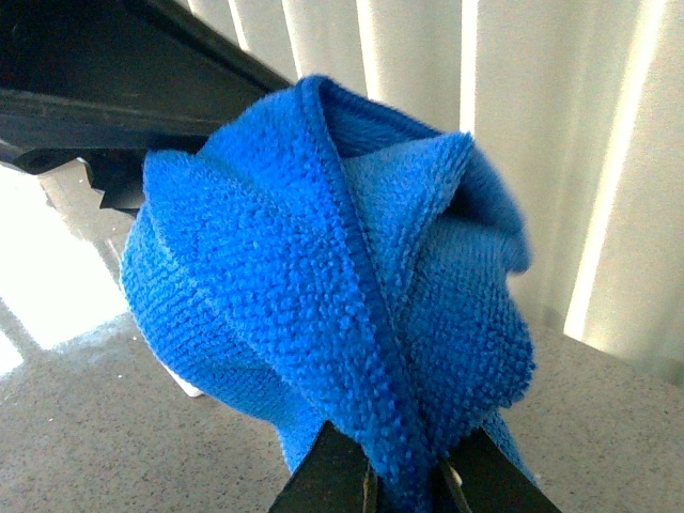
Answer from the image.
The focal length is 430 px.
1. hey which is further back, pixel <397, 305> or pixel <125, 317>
Pixel <125, 317>, by depth.
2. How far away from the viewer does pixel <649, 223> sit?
38.3 centimeters, roughly.
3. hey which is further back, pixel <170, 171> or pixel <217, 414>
pixel <217, 414>
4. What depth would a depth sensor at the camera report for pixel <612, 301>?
It's about 44.7 centimeters away.
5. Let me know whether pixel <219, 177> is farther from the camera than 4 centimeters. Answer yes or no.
Yes
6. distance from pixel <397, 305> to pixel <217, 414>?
Looks like 46.7 centimeters.
